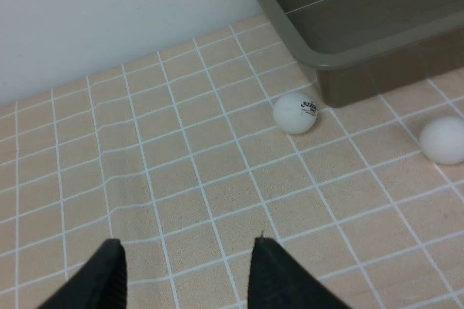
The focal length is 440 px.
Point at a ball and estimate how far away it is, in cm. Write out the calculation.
Location: (449, 136)
Edges: (448, 116), (448, 164)
Apparent size = 164 - 116 = 48 px
Physical size ≈ 3.8 cm
Depth = focal length × physical size / apparent size = 440 × 3.8 / 48 = 34.8 cm
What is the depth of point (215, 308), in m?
0.339
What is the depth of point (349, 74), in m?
0.373
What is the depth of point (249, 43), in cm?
51.7
